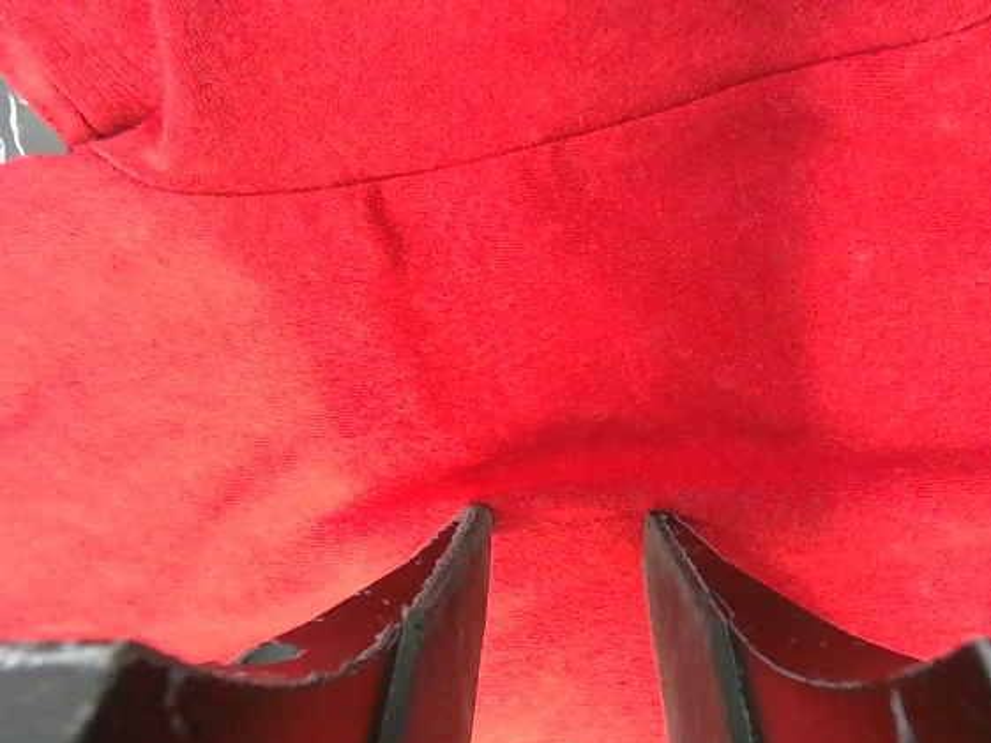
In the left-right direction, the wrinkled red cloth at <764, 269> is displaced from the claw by 3.7 centimetres to the right.
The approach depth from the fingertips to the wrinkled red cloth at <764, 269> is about 2.2 centimetres.
